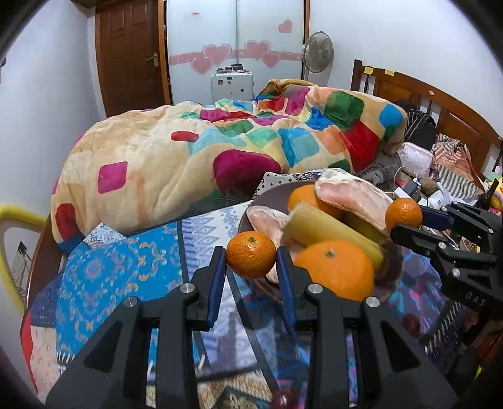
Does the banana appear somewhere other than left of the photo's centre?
yes
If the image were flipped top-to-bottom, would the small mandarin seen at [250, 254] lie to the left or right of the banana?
left
